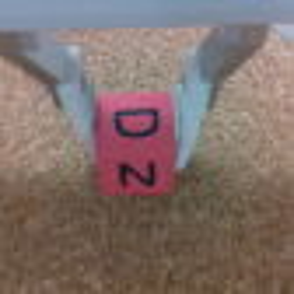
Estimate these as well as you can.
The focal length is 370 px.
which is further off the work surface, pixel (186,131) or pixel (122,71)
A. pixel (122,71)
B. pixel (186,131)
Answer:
B. pixel (186,131)
